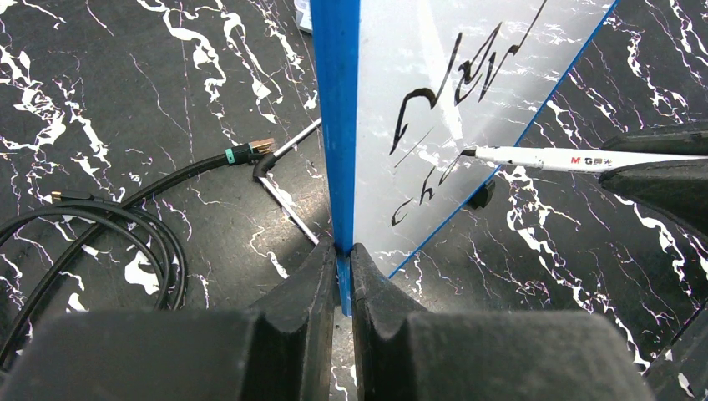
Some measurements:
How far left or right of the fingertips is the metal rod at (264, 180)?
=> left 7.0 centimetres
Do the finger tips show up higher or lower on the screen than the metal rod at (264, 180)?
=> lower
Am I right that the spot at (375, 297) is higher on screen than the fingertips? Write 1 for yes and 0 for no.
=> 0
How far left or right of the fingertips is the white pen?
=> right 9.9 centimetres
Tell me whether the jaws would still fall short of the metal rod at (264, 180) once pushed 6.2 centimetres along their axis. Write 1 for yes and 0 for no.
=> 1
